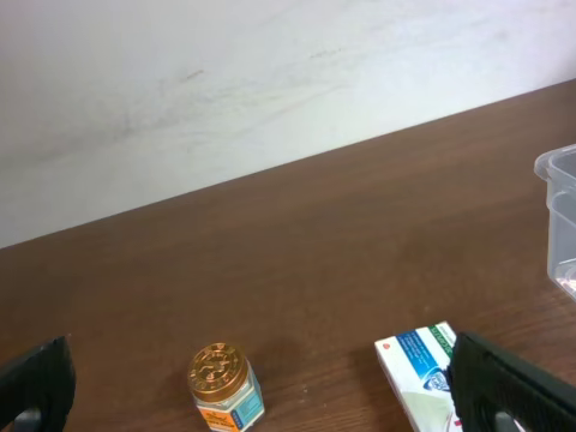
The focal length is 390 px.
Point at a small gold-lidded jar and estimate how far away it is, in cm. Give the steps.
Position in the image: (225, 389)
Edge pixels: (196, 401), (253, 376)
Size in pixels = √((253 - 196)² + (401 - 376)²) = 62 px
Real size ≈ 3.8 cm
Distance from the camera = focal length · real size / size in pixels = 390 · 3.8 / 62 = 23.9 cm
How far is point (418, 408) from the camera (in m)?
0.215
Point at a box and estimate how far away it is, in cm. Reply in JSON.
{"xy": [414, 353], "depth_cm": 24.5}
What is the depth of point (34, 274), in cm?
53.3
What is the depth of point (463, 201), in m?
0.415
